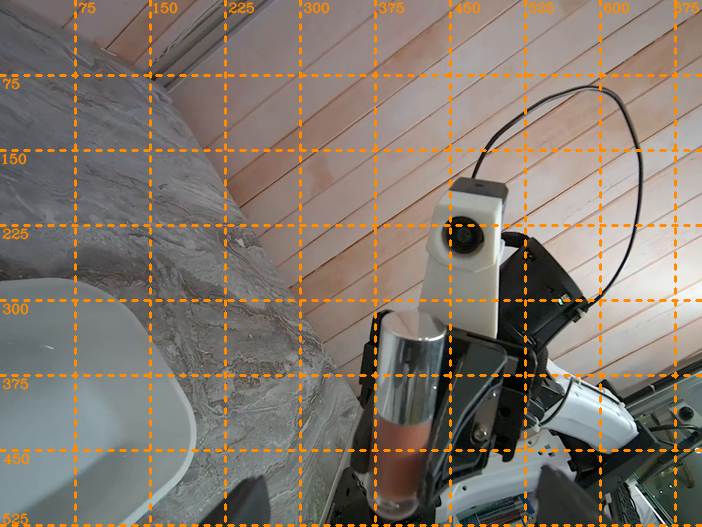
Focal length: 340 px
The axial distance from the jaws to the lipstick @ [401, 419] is 0.027 m.
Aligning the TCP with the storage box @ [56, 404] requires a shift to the left.
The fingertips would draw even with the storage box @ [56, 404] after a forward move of 0.130 m.
